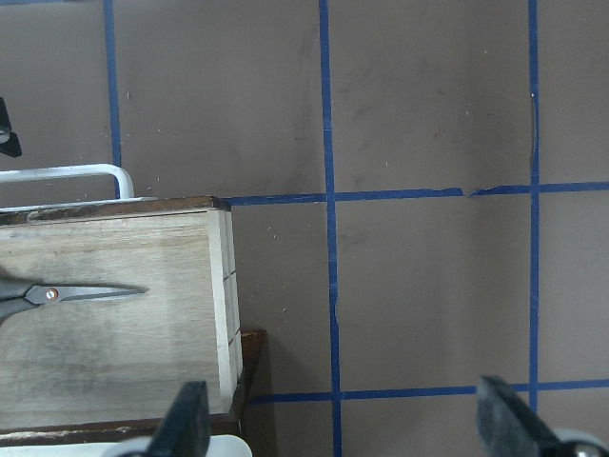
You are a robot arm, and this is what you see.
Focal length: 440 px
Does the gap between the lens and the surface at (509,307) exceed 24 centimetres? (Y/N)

Y

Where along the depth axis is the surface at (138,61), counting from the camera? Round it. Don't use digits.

fifty centimetres

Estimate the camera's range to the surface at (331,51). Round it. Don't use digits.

fifty centimetres

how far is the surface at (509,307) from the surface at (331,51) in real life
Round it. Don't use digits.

thirty-six centimetres

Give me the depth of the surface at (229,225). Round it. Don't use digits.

thirty-nine centimetres

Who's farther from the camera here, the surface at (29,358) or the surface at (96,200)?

the surface at (96,200)

